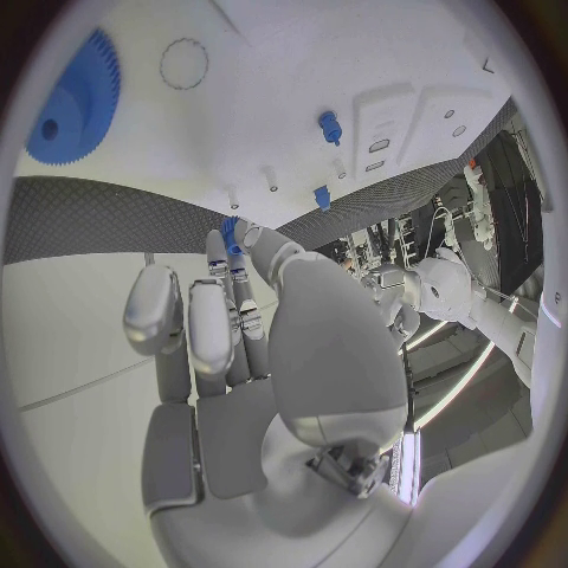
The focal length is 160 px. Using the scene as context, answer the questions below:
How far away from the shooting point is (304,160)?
0.139 metres

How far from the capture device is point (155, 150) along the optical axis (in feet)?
0.239

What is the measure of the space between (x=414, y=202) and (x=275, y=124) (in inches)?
21.24

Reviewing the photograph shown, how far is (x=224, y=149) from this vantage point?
100 millimetres

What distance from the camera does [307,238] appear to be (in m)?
0.440

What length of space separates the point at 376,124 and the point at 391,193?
0.790 ft

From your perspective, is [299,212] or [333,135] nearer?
[333,135]

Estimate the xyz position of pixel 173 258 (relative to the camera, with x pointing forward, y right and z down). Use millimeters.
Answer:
(844, -640, -122)

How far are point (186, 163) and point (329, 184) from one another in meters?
0.172

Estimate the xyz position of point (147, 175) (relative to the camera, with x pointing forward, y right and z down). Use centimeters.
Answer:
(8.6, -9.9, -6.5)

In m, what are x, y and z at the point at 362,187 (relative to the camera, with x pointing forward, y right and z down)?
(0.223, 0.136, -0.126)

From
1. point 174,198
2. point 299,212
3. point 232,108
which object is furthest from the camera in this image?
point 299,212

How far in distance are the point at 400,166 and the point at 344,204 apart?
0.126 metres

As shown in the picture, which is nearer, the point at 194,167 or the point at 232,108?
the point at 232,108

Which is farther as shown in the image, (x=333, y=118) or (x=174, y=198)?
(x=174, y=198)

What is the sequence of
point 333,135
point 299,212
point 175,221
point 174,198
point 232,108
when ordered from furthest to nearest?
point 299,212 → point 175,221 → point 174,198 → point 333,135 → point 232,108

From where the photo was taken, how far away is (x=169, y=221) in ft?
0.510

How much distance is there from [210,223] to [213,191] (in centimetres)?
6.4

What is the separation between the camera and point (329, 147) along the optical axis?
12.7cm

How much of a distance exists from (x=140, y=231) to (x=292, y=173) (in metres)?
0.182

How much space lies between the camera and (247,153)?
0.366 ft

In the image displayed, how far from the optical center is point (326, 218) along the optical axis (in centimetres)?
33.0

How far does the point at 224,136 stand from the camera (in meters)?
0.089
